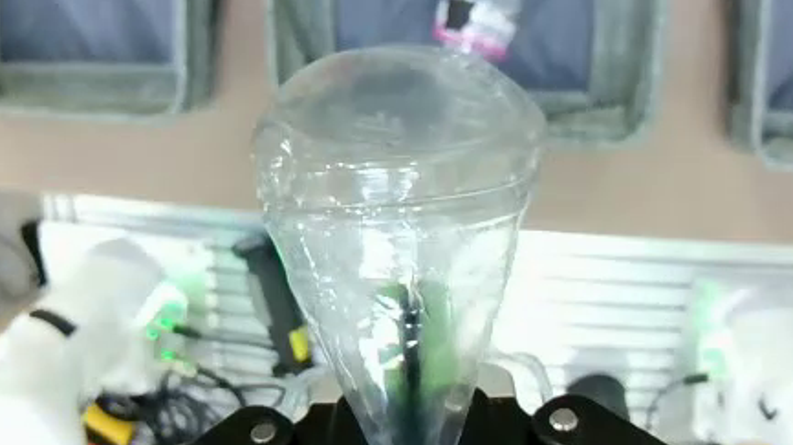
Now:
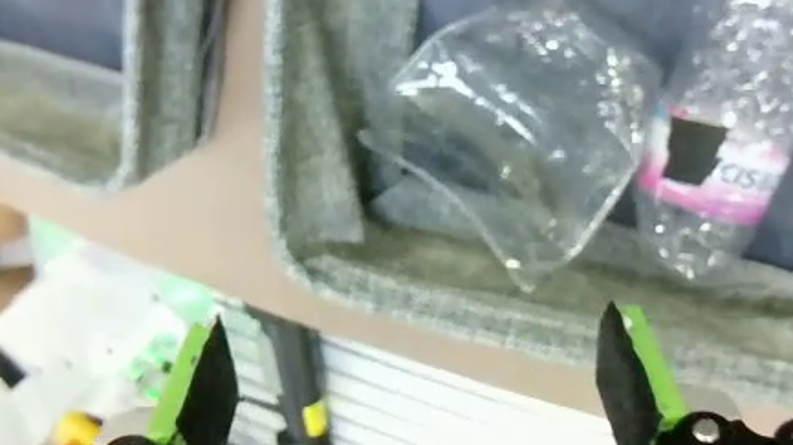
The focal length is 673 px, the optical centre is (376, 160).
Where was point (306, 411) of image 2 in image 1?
[292, 335]
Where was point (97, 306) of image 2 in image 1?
[119, 283]
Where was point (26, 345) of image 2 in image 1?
[73, 308]
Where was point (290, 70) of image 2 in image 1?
[276, 15]
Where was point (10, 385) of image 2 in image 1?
[66, 335]
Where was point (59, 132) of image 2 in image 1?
[116, 105]
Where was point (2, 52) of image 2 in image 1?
[55, 72]
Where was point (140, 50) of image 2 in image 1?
[185, 24]
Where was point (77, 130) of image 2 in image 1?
[127, 103]
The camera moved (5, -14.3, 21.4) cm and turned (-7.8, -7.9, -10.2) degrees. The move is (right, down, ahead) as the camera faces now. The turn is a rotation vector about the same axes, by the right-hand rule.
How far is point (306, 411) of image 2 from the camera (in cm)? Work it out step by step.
Match in image 1: (292, 335)
Lens distortion: too large to triangulate
Estimated depth ≈ 59.8 cm
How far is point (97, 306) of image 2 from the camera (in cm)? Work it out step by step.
Match in image 1: (119, 283)
Lens distortion: too large to triangulate
Estimated depth ≈ 58.2 cm
